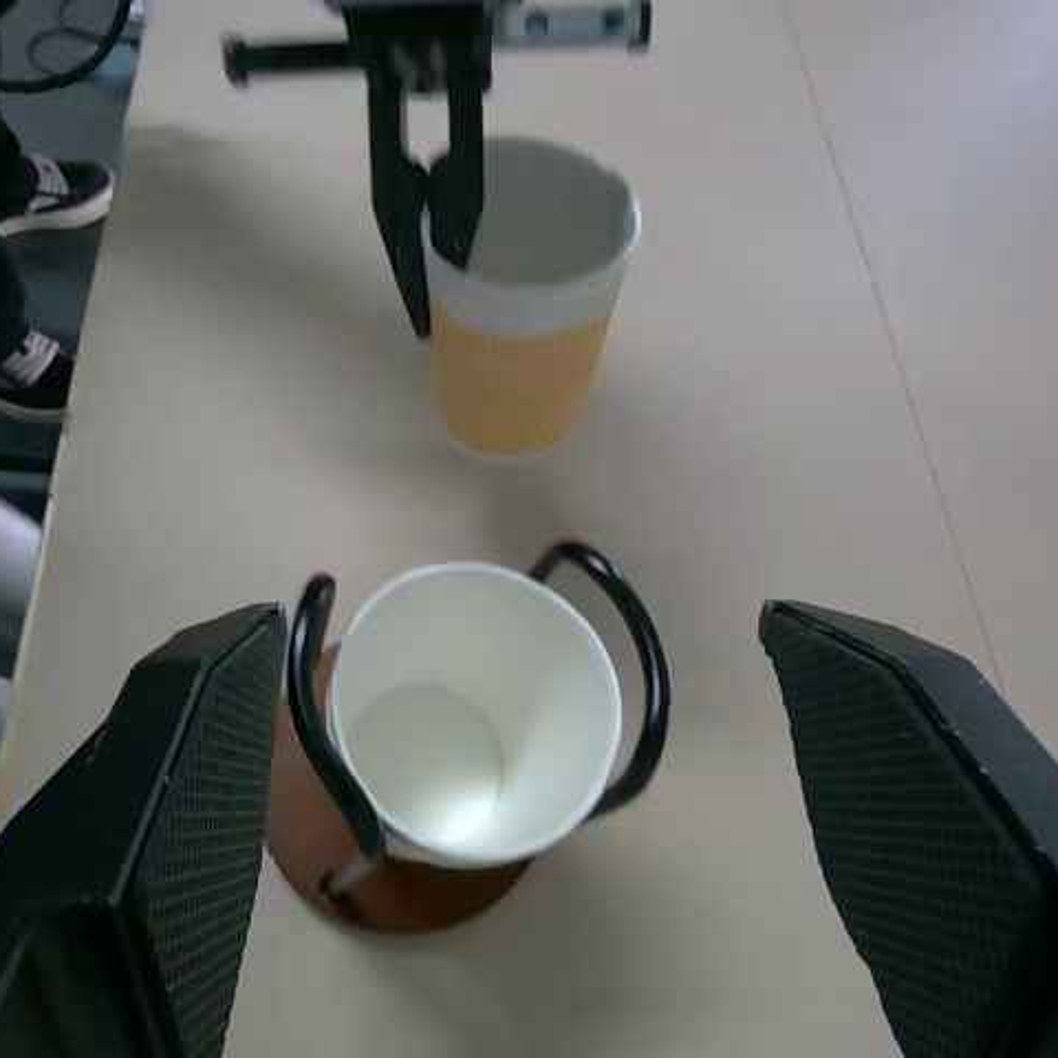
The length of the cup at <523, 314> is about 11.5 cm.
